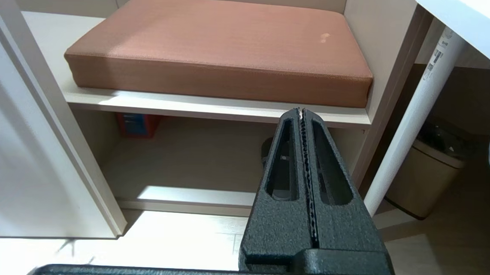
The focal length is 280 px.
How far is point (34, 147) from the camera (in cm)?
56.2
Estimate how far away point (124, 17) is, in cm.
72.7
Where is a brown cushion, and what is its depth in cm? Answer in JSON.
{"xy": [220, 41], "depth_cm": 66.8}
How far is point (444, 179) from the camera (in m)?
0.787
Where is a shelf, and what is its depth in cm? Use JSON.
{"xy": [212, 108], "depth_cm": 61.8}
